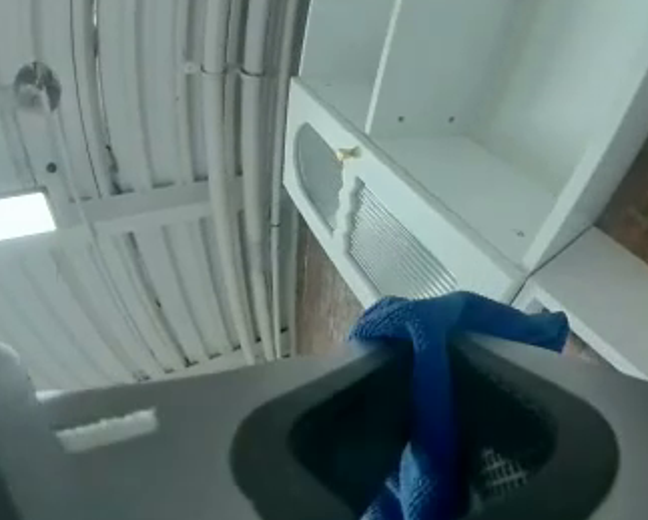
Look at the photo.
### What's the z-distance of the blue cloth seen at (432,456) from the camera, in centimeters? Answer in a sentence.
Relative to the camera, the blue cloth seen at (432,456) sits at a depth of 10.4 centimeters.

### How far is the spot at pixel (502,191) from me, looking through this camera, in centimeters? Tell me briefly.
The spot at pixel (502,191) sits 38.8 centimeters from the camera.

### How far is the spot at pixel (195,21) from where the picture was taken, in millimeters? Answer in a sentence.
The spot at pixel (195,21) is at a depth of 1133 millimeters.

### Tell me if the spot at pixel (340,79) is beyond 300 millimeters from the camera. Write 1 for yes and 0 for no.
1

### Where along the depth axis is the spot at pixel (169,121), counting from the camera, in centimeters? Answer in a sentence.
The z-distance from the camera to the spot at pixel (169,121) is 143.9 centimeters.

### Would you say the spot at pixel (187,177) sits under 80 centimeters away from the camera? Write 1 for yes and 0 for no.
0

